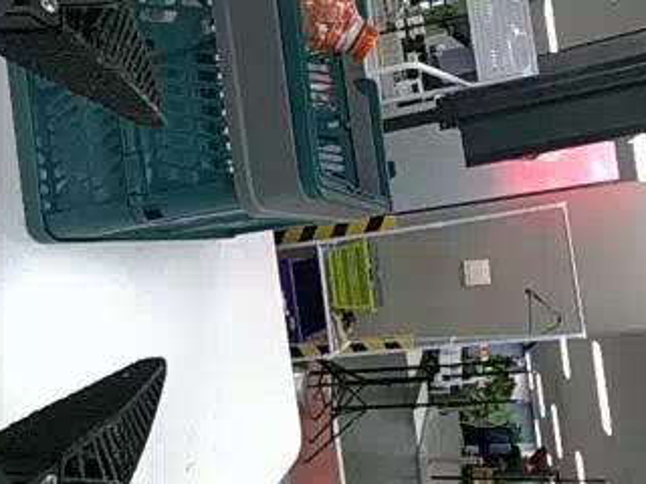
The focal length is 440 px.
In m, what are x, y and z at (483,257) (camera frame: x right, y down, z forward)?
(0.810, 0.076, 2.174)

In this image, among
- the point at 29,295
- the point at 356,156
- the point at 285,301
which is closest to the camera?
the point at 29,295

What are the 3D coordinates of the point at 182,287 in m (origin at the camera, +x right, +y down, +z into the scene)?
(-0.169, 0.055, 0.538)

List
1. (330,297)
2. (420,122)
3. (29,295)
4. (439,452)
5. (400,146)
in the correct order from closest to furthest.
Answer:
(29,295) → (420,122) → (330,297) → (400,146) → (439,452)

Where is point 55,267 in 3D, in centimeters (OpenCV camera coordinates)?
(-22.4, 2.1, 37.6)

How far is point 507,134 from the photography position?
149.0cm

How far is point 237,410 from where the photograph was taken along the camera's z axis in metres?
0.617

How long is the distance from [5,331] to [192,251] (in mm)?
255

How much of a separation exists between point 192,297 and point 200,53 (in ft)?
1.055

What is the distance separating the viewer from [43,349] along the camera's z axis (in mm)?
356

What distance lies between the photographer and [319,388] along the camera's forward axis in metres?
2.999

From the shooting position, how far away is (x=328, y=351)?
2.413m

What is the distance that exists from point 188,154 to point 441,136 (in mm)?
2100

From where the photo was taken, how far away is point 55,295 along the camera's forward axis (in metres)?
0.372

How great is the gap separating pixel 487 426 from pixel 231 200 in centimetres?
712.5

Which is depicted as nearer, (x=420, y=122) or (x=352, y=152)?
(x=352, y=152)

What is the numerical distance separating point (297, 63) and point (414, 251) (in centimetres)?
207.3

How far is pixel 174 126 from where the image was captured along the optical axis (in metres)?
0.326

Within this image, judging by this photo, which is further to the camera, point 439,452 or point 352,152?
point 439,452

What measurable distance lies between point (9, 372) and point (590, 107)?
1630mm

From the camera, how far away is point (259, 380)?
2.249 ft

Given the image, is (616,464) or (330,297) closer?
(330,297)

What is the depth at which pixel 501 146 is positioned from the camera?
151.8 centimetres
